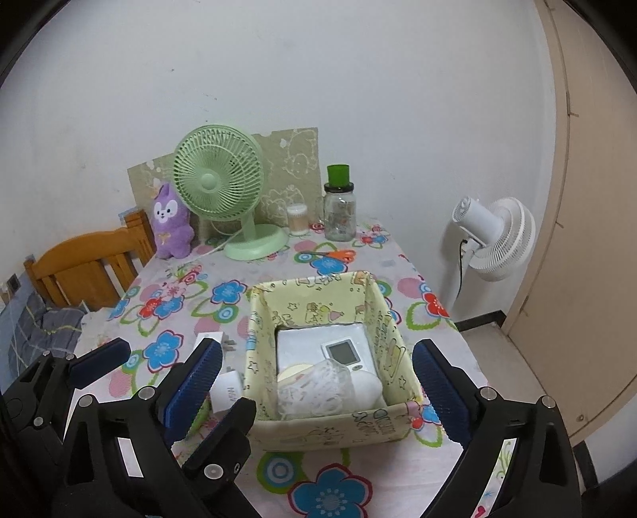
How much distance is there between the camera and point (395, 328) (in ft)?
0.780

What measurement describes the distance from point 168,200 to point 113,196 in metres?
0.266

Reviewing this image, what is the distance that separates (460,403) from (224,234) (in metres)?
0.740

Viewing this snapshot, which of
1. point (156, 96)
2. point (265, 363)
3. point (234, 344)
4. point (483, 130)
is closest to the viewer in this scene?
point (265, 363)

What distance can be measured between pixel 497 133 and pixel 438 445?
936 mm

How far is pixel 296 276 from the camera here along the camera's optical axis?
1.633 feet

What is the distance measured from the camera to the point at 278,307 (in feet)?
1.094

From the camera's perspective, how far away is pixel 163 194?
57.0cm

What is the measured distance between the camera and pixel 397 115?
22.24 inches

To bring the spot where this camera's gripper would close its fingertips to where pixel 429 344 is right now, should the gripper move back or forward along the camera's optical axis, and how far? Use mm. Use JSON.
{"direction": "back", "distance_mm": 29}

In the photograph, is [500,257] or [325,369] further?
[500,257]

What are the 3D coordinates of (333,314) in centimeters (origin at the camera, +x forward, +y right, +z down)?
(34.8, 2.4, 5.9)

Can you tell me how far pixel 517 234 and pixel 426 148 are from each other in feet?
1.218

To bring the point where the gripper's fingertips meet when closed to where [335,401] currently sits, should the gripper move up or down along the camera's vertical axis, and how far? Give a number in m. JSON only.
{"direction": "down", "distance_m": 0.085}

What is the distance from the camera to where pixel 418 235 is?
793 mm

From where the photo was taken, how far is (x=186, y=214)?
0.591 m

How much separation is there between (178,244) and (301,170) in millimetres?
396

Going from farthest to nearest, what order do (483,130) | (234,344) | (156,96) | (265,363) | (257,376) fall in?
(483,130)
(156,96)
(234,344)
(265,363)
(257,376)

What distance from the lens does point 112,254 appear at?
0.638 meters

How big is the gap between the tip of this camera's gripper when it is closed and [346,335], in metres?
0.229

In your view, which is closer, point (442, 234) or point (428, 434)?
point (428, 434)

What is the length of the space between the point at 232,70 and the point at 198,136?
10.81 inches

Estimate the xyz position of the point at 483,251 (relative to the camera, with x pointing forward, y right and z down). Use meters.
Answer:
(0.632, 0.517, -0.068)

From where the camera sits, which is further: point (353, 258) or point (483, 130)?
point (483, 130)

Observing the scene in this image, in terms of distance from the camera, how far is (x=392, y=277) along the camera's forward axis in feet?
1.546

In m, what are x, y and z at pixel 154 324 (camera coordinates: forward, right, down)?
(0.398, -0.318, 0.100)

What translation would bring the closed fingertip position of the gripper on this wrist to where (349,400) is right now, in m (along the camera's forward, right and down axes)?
(0.081, 0.030, 0.085)
